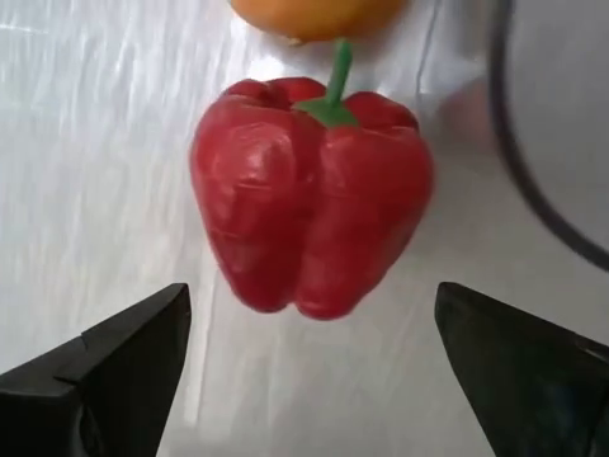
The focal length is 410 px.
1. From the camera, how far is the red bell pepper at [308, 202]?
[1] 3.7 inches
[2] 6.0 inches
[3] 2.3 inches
[1] 3.7 inches
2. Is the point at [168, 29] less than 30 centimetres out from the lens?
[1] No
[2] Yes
[2] Yes
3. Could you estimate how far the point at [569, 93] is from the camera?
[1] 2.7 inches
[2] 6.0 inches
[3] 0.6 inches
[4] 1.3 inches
[2] 6.0 inches
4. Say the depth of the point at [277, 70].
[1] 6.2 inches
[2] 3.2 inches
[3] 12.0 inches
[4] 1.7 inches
[1] 6.2 inches
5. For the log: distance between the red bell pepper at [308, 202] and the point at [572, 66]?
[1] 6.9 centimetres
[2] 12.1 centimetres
[2] 12.1 centimetres
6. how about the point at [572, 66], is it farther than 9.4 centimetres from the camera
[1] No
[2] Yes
[2] Yes
